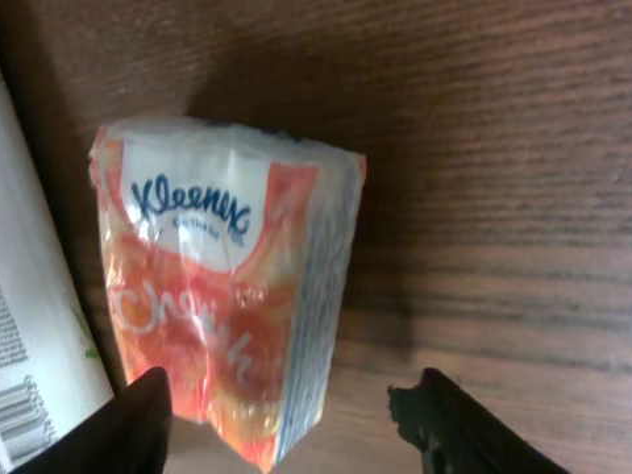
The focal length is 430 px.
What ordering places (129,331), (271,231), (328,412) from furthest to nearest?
(328,412) > (129,331) > (271,231)

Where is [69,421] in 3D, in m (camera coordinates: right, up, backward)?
(-0.076, -0.057, -0.125)

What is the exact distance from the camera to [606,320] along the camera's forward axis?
3.51 inches

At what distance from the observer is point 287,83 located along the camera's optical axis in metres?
0.094

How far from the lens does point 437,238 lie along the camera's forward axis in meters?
0.095

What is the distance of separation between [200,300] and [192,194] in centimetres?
2.3

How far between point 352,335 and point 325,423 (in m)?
0.033

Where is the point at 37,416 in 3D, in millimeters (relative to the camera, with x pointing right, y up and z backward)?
(-82, -53, -120)

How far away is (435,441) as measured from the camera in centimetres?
8.0

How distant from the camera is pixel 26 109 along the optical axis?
0.125m

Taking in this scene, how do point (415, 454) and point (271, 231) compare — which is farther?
point (415, 454)

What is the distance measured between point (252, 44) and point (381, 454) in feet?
0.372

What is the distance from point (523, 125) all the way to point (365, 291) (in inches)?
1.94

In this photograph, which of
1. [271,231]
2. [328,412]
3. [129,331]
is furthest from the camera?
[328,412]

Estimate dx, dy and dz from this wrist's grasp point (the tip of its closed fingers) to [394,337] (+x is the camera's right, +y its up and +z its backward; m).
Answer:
(0.026, 0.010, -0.013)

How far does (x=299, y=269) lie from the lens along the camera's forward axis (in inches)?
3.08

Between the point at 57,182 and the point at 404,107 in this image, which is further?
the point at 57,182

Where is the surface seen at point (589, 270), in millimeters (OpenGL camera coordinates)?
(53, -7, -87)

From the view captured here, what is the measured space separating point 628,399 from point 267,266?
0.081 m

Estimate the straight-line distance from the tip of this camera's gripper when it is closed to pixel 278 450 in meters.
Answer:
0.015

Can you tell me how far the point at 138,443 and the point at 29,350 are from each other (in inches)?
2.73

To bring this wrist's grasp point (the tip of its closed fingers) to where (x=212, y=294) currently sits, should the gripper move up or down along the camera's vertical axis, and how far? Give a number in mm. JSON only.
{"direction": "up", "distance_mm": 23}

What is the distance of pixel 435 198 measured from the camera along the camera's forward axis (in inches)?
3.63

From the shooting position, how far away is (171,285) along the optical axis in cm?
9.2

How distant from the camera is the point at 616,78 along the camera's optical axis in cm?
7.5

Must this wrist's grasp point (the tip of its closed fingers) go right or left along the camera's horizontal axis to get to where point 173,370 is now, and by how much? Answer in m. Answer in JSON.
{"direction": "left", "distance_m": 0.028}

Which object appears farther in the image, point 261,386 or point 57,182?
point 57,182
